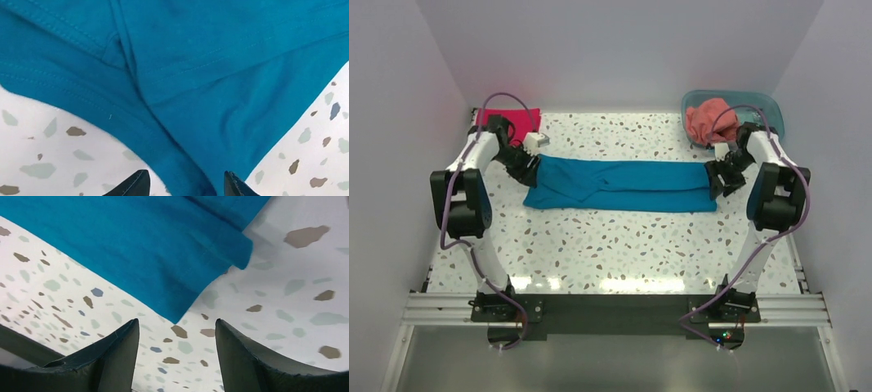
remaining stroke from fingertips to the teal shirt at x=183, y=69: 2.6 inches
the teal shirt at x=183, y=69 lateral offset relative to the gripper: left: 0.1 inches
